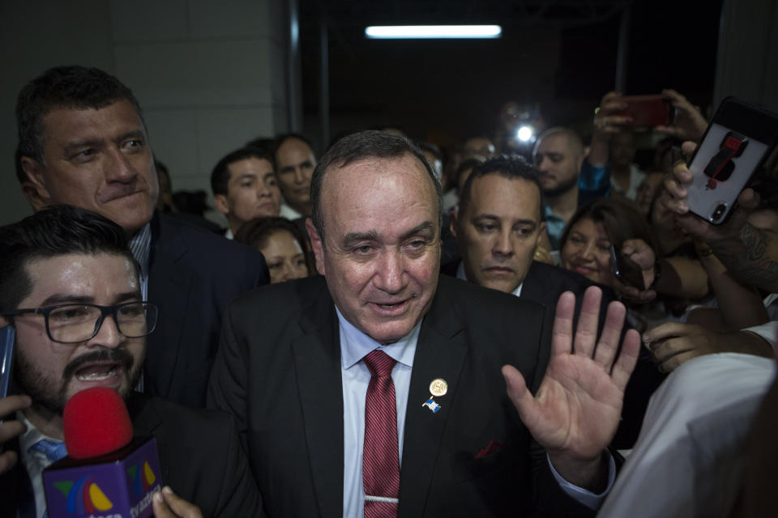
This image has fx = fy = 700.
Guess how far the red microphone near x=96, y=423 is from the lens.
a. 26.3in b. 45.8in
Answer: a. 26.3in
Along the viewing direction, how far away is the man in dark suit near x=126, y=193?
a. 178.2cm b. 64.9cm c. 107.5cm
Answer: c. 107.5cm
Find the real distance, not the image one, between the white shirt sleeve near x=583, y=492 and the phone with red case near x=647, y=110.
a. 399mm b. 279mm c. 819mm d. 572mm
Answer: c. 819mm
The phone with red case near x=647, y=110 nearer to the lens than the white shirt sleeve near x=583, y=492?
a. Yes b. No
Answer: b. No
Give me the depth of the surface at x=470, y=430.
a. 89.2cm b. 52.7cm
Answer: a. 89.2cm
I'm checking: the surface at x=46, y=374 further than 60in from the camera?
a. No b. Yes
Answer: a. No
